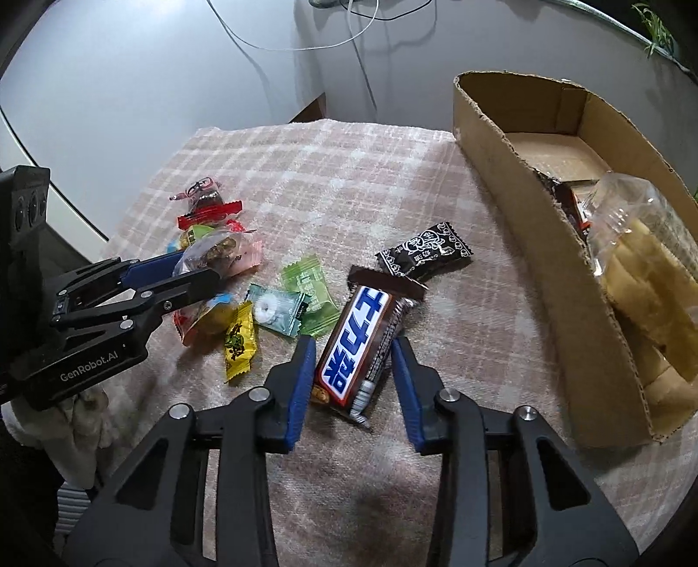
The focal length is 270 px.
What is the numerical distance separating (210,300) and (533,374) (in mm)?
180

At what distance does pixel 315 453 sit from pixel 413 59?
26.07 inches

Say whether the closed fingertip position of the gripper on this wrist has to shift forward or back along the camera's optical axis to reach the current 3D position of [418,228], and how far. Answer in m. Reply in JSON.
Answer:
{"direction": "forward", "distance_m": 0.033}

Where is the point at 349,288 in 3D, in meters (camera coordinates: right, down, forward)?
(-0.001, 0.007, 0.147)

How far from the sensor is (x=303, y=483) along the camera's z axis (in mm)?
100

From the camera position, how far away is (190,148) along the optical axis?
299 millimetres

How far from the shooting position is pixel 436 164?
0.189 m

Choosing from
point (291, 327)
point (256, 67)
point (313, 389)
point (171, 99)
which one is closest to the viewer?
point (313, 389)

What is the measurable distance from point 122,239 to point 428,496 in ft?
1.246

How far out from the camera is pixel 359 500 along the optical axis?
92mm

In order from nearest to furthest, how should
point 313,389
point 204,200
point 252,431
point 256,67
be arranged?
point 252,431 < point 313,389 < point 204,200 < point 256,67

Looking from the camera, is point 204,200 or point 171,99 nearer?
point 204,200

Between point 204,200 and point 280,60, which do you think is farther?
point 280,60

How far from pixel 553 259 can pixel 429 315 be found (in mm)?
69

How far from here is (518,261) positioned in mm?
137

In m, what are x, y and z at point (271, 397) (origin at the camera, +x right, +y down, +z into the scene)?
(-0.024, 0.038, 0.075)

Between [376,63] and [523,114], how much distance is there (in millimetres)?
466

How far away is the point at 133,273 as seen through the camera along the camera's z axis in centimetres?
13.6

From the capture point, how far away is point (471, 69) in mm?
393

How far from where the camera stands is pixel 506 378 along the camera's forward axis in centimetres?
10.9

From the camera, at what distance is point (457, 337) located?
0.125 metres

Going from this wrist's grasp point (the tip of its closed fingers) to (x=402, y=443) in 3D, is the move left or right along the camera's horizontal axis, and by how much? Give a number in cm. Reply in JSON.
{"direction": "right", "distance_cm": 2.2}

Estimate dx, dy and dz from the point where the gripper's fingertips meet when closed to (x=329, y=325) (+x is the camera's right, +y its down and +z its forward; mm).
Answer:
(-12, -10, 11)

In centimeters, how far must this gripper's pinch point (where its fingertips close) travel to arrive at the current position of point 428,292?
5.0

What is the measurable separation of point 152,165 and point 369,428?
425mm

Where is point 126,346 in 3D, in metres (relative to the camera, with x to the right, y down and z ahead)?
(-0.093, 0.029, 0.079)

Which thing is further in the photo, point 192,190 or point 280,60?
point 280,60
